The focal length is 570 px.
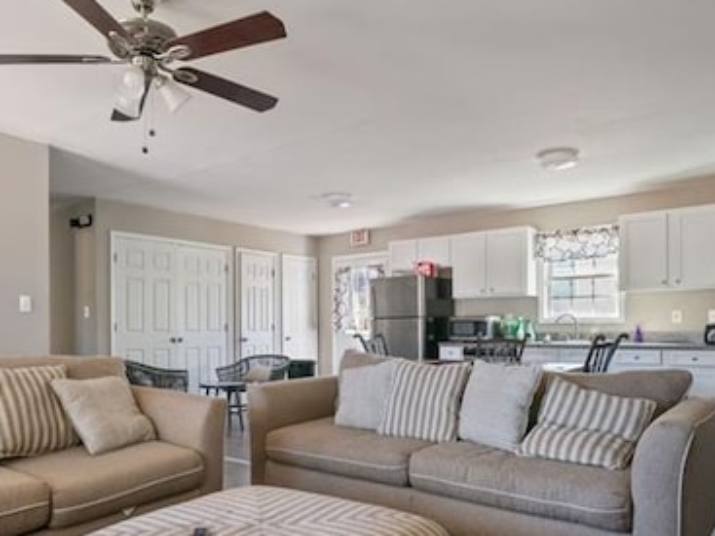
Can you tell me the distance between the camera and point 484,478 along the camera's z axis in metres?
2.42

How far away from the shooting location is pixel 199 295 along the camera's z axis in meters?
6.81

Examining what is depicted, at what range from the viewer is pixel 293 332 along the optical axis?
8.12 meters

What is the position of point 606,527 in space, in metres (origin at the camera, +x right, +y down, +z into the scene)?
(0.93, 0.97, 2.16)

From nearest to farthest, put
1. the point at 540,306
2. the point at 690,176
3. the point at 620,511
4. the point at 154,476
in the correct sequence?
the point at 620,511 → the point at 154,476 → the point at 690,176 → the point at 540,306

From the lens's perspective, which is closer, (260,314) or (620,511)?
(620,511)

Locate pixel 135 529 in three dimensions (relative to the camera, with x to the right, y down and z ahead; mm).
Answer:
(-694, 814, 1727)

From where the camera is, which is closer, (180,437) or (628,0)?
(628,0)

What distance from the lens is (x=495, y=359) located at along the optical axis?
15.4 ft

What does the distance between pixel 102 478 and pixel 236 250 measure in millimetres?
5134

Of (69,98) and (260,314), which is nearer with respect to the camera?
(69,98)

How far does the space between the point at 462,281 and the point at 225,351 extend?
3.03 m

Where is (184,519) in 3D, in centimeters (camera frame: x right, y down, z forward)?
(-57, 82, 182)

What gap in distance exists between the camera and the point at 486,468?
244cm

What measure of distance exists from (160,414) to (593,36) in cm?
285

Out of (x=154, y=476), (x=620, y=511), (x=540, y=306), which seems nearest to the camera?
(x=620, y=511)

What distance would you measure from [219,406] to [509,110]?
8.21 feet

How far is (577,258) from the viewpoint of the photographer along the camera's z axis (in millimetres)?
6361

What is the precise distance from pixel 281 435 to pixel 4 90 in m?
2.51

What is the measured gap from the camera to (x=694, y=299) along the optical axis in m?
5.66

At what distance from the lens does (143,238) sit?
6.22m

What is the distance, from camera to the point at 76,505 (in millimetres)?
2243

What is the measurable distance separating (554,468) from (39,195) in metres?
3.84
